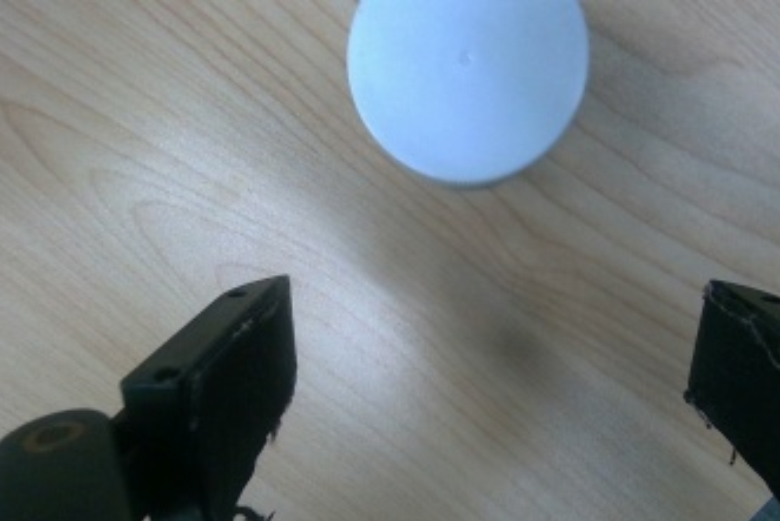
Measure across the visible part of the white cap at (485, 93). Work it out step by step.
Real span ≈ 3.8 cm
Opposite edges: (352, 93), (583, 93)
Span in the image = 583 − 352 = 231 px
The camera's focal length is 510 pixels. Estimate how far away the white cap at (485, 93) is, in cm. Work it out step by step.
Distance = focal length × real span / span in the image = 510 × 3.8 / 231 = 8.4 cm
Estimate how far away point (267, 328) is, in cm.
8.5
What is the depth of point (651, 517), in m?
0.152
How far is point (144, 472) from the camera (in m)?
0.064
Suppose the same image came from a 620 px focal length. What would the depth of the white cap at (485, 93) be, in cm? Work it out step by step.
Distance = focal length × real span / span in the image = 620 × 3.8 / 231 = 10.2 cm
